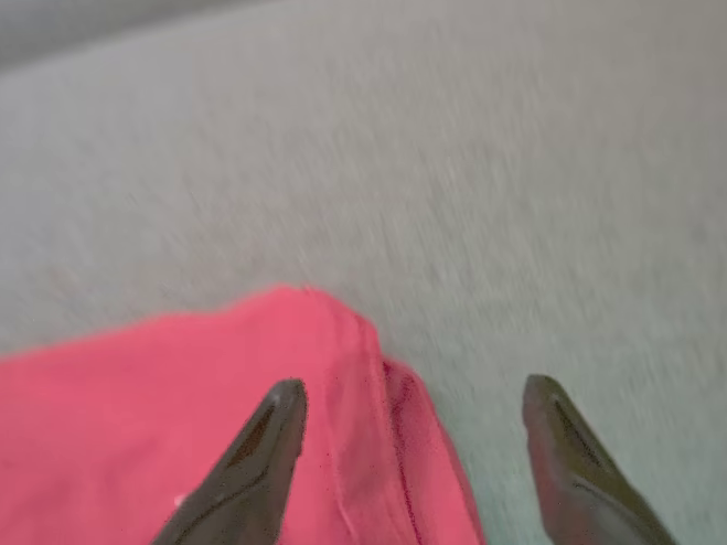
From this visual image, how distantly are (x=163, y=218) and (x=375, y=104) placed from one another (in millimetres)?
110

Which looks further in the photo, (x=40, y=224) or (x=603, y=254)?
(x=40, y=224)

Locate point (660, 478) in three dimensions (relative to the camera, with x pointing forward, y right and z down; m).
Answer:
(0.149, 0.089, 0.061)

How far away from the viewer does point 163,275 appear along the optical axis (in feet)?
0.76

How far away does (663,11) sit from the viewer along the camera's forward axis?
0.27 m

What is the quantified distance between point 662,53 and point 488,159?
4.06 inches

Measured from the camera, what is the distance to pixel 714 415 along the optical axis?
0.16 m

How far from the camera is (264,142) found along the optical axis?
269 millimetres

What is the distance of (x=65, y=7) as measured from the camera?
436 mm

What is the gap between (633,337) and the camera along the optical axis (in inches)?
6.89

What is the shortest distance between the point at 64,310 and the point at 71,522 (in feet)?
0.31

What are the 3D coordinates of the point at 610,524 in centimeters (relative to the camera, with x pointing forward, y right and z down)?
(6.8, 3.4, 3.4)

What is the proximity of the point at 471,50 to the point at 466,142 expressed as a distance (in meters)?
0.07

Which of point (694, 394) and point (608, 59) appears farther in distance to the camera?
point (608, 59)

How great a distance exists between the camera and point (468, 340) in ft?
0.61

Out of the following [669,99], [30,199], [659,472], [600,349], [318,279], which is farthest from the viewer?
[30,199]

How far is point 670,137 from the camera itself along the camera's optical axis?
22.2 cm

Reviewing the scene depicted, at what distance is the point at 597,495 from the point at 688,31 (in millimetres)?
266

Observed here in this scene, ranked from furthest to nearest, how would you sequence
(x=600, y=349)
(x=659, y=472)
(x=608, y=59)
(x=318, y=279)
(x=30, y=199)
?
(x=30, y=199), (x=608, y=59), (x=318, y=279), (x=600, y=349), (x=659, y=472)

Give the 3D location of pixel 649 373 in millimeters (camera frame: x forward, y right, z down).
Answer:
(167, 93, 32)

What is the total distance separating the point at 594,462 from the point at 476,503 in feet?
0.28

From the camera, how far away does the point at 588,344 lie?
0.18 m

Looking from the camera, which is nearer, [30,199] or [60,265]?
[60,265]
